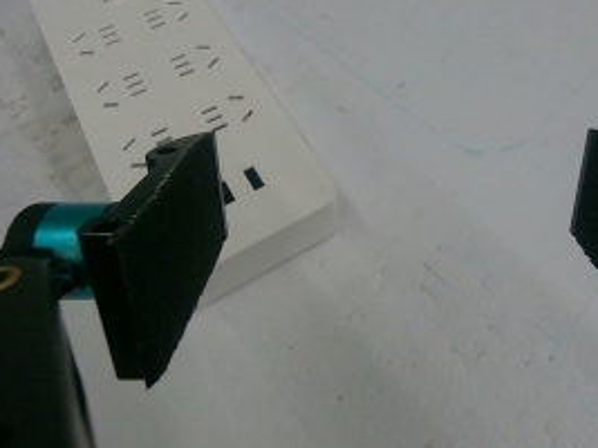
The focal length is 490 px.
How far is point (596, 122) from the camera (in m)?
0.270
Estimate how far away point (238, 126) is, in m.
0.224
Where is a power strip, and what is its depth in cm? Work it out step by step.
Position in the image: (164, 84)
Endpoints: (102, 170), (250, 65)
Size in the image = √((250 - 102)² + (170 - 65)²) = 181 px
True size ≈ 8.6 cm
Depth = focal length · true size / size in the image = 490 · 8.6 / 181 = 23.3 cm
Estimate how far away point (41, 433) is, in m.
0.046
